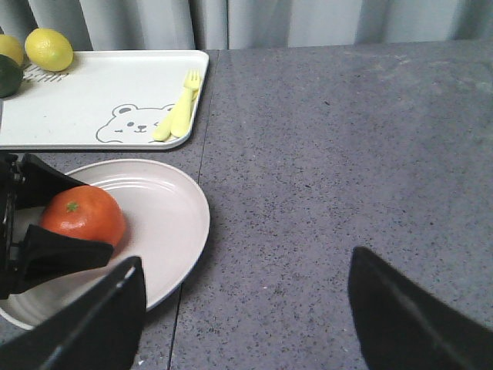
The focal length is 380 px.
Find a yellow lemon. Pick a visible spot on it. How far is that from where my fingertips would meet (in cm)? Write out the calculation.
Where the fingertips would meet: at (253, 280), depth ≈ 11.7 cm
Yellow lemon: at (48, 49), depth ≈ 59.2 cm
Ahead = object depth − fingertip depth = 59.2 − 11.7 = 47.5 cm
Right of the fingertips ≈ -30.5 cm
Down from the fingertips ≈ -22.7 cm
Straight-line distance = √(ahead² + right² + down²) = √(47.5² + (-30.5)² + (-22.7)²) = 60.8 cm
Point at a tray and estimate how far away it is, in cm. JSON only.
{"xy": [106, 103], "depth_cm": 55.6}
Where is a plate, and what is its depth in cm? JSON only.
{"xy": [163, 204], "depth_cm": 39.7}
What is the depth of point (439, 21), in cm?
66.1
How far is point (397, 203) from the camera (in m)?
0.39
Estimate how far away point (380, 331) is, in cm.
9.2
